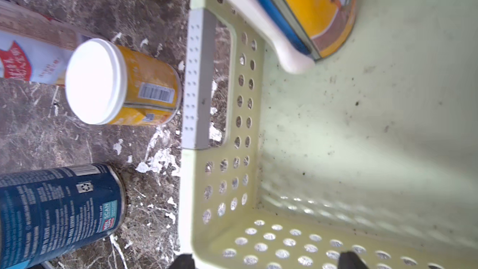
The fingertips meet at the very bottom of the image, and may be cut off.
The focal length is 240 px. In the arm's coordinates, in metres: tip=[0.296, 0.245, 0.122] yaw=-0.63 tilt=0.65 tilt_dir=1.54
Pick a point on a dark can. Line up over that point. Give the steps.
Dark can: pixel (22, 217)
Going straight down, the gripper lands at: (317, 205)
Error right in the picture ≈ -0.225 m
Error up in the picture ≈ -0.013 m
Picture right, in the arm's axes = (cos(yaw), sin(yaw)) = (cos(-0.63), sin(-0.63)) = (0.808, -0.589)
Picture up, in the arm's axes = (-sin(yaw), cos(yaw)) = (0.589, 0.808)
Move = error right * picture right + error up * picture up = -0.225 * (0.808, -0.589) + (-0.013) * (0.589, 0.808) = (-0.189, 0.122) m
Target = tip + move = (0.296, 0.245) + (-0.189, 0.122) = (0.107, 0.367) m
Length of the move = sqrt((-0.189)^2 + 0.122^2) = 0.225 m
Already lined up (within 0.02 m)? 0.225 >= 0.02, so no
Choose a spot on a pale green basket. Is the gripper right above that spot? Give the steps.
Pale green basket: pixel (386, 155)
Going straight down, the gripper lands at: (317, 205)
Error right in the picture ≈ 0.051 m
Error up in the picture ≈ 0.039 m
Picture right, in the arm's axes = (cos(yaw), sin(yaw)) = (cos(-0.63), sin(-0.63)) = (0.808, -0.589)
Picture up, in the arm's axes = (-sin(yaw), cos(yaw)) = (0.589, 0.808)
Move = error right * picture right + error up * picture up = 0.051 * (0.808, -0.589) + 0.039 * (0.589, 0.808) = (0.064, 0.001) m
Target = tip + move = (0.296, 0.245) + (0.064, 0.001) = (0.360, 0.246) m
Length of the move = sqrt(0.064^2 + 0.001^2) = 0.064 m
Lined up (within 0.02 m)? 0.064 >= 0.02, so no
